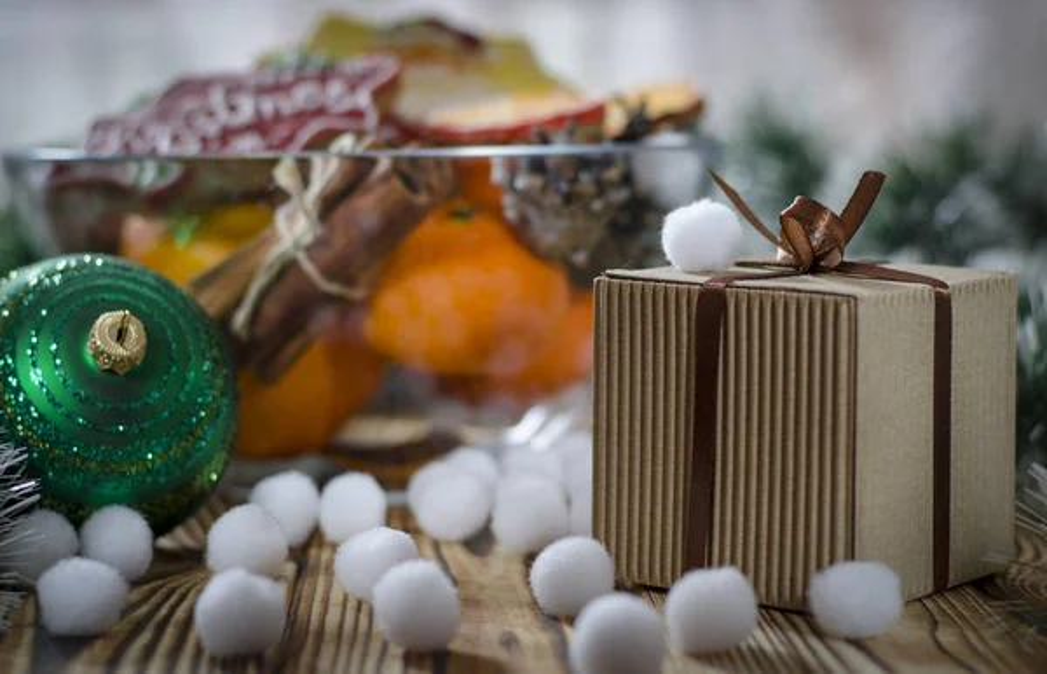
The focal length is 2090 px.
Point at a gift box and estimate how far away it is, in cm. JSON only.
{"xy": [807, 425], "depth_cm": 53.9}
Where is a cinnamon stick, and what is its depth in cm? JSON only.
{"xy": [344, 255], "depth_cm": 65.9}
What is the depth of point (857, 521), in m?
0.54
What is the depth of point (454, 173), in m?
0.66
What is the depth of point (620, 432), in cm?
56.9
